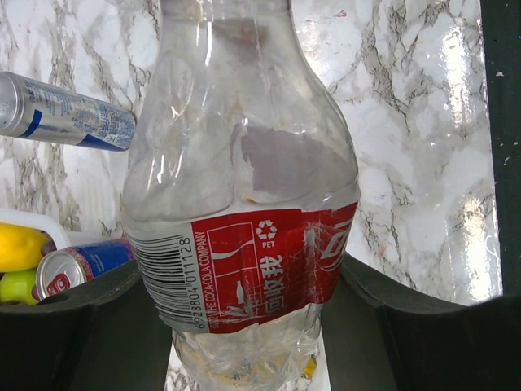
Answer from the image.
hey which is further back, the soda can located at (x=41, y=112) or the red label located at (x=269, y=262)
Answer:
soda can
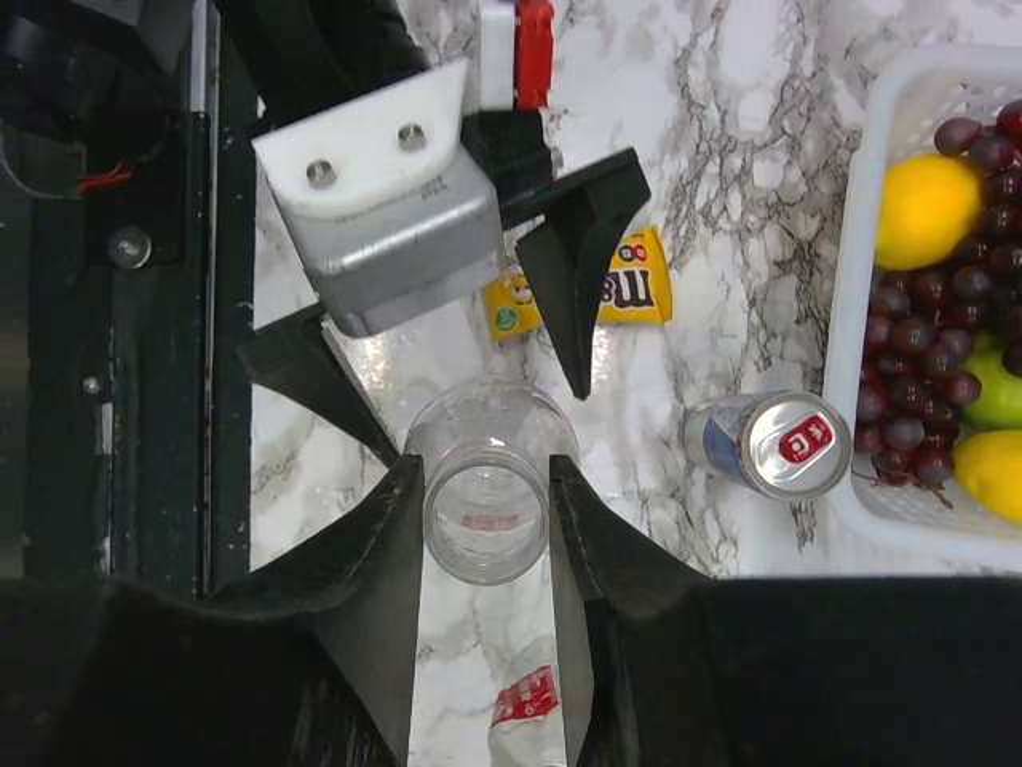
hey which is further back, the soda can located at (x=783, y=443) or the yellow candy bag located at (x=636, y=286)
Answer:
yellow candy bag
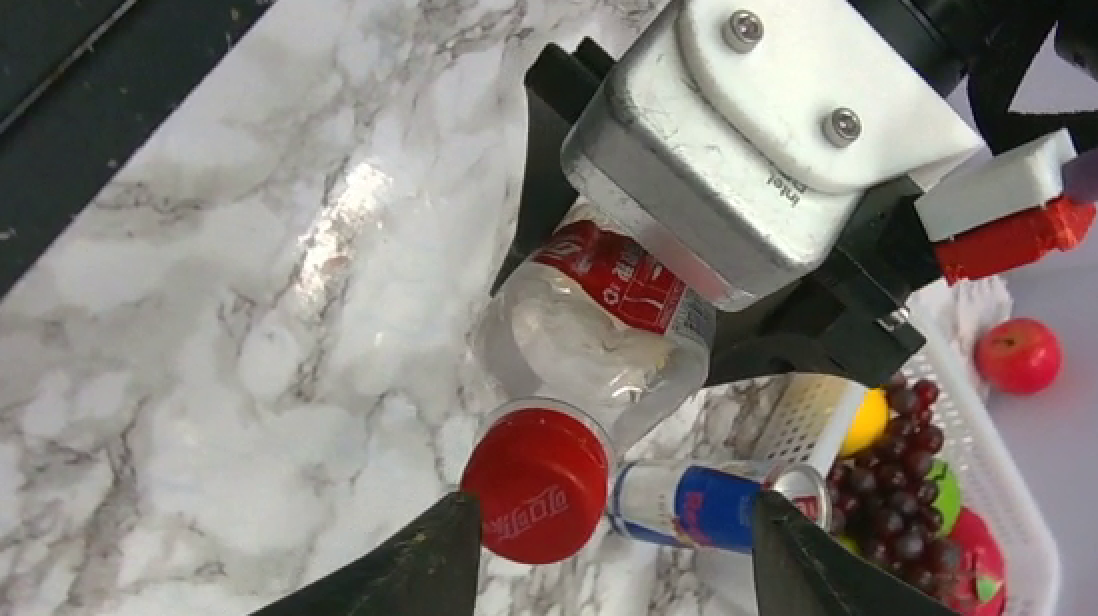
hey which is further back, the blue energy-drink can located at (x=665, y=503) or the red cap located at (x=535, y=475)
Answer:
blue energy-drink can
